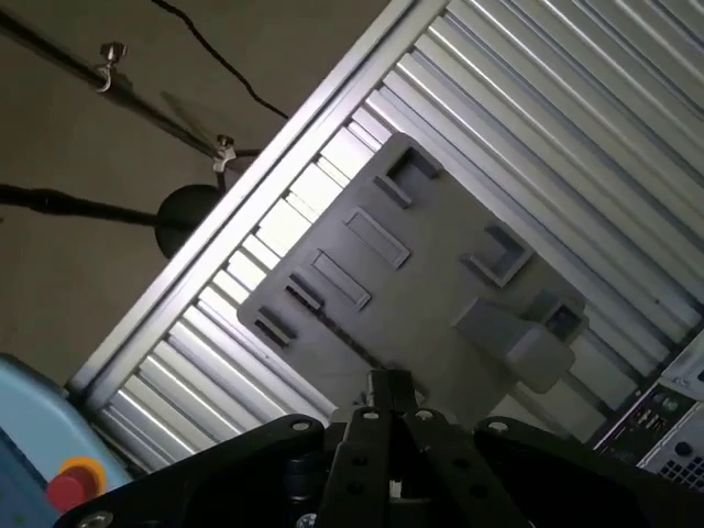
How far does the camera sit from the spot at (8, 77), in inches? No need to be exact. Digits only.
45
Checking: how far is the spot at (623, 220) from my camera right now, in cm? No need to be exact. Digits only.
36
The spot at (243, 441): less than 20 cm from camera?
yes
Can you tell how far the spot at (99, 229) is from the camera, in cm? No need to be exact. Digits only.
116
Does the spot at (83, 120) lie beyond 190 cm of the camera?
no
